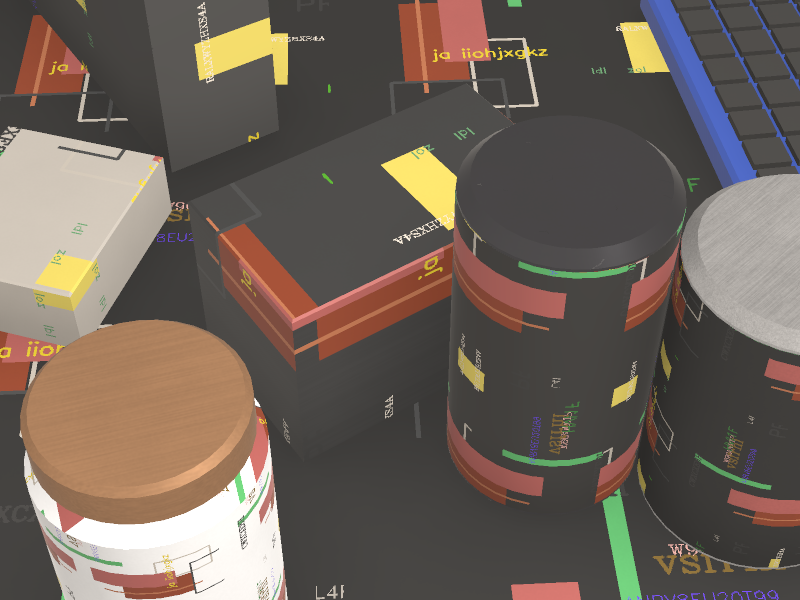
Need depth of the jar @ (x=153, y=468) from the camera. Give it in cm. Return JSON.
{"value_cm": 33.1}
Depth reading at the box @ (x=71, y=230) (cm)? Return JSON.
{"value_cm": 50.5}
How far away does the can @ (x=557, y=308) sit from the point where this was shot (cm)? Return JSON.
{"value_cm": 37.6}
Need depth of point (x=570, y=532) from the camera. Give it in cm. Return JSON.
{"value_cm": 44.6}
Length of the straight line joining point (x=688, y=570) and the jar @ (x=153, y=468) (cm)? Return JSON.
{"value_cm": 19.2}
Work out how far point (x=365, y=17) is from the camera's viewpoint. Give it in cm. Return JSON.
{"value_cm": 65.4}
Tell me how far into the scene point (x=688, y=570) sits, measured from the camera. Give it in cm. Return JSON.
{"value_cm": 43.6}
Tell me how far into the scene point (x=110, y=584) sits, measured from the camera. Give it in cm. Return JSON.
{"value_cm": 35.2}
